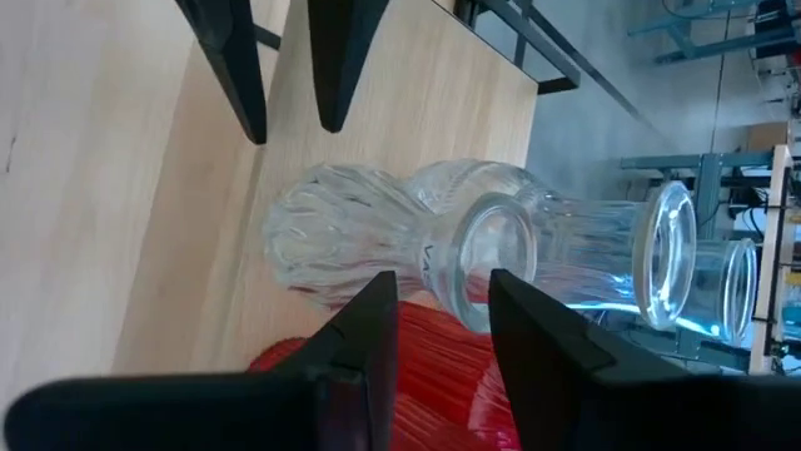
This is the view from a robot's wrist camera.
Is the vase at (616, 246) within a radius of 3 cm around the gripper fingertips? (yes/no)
No
